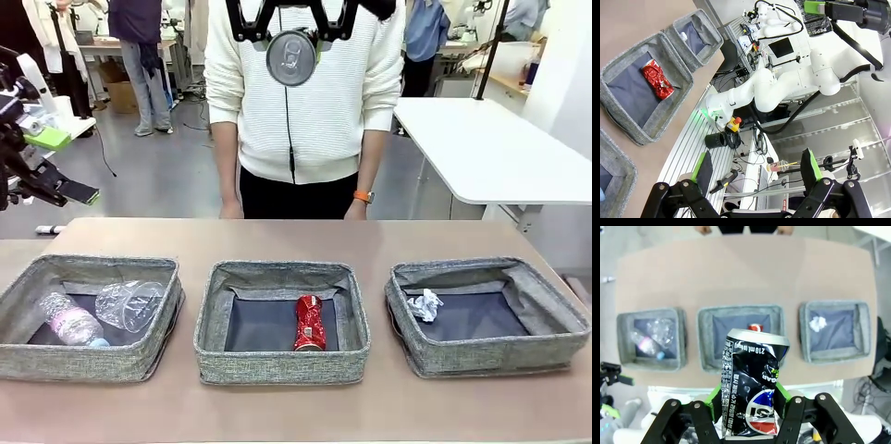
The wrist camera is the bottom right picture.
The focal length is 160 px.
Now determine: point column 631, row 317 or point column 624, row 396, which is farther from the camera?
Point column 624, row 396
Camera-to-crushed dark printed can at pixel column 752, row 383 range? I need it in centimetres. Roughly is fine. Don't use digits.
Eleven centimetres
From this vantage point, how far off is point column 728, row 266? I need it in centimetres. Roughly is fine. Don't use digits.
Fifty-seven centimetres
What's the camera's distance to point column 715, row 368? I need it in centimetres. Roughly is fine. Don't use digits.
Fifty-nine centimetres
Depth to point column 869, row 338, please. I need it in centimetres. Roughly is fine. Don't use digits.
Fifty-two centimetres
